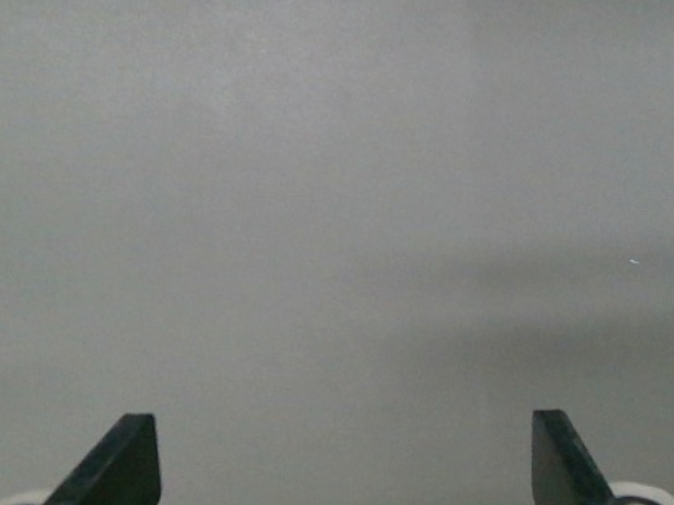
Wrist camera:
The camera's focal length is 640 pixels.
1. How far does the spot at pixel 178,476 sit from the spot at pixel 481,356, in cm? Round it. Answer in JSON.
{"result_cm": 30}
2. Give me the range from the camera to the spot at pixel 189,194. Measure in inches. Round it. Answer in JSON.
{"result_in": 22}
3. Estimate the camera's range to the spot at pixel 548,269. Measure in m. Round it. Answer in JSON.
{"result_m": 0.55}
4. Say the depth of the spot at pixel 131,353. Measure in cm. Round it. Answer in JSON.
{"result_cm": 61}
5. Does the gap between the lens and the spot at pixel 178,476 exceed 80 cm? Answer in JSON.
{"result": false}
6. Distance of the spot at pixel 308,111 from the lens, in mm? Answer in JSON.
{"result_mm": 546}
